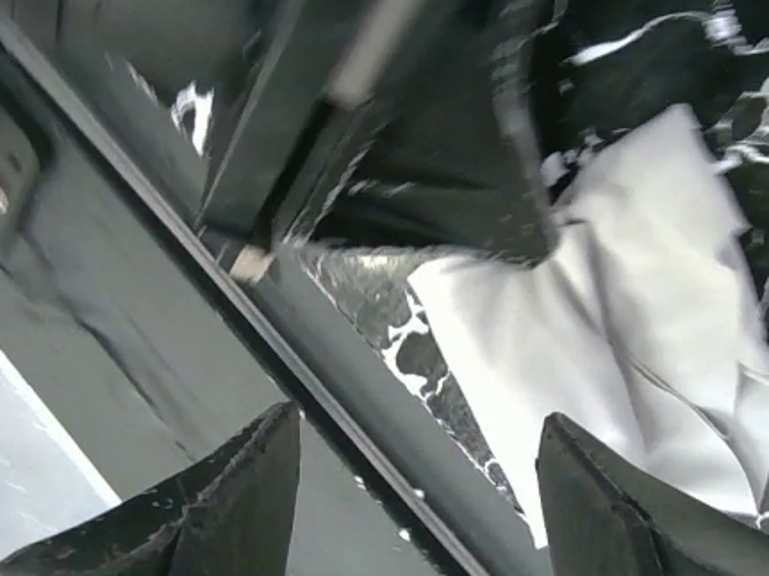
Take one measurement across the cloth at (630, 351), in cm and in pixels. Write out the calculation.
Physical span ≈ 8.7 cm
Endpoints: (480, 426), (753, 291)
Apparent span = sqrt((753 - 480)^2 + (426 - 291)^2) = 305 px
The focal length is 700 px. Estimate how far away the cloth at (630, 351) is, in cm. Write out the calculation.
Distance from the camera = focal length * physical span / apparent span = 700 * 8.7 / 305 = 20.0 cm
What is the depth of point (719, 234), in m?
0.188
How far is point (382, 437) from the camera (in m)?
0.268
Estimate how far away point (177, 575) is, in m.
0.077
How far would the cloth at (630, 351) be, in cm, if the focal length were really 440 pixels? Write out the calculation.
Distance from the camera = focal length * physical span / apparent span = 440 * 8.7 / 305 = 12.6 cm
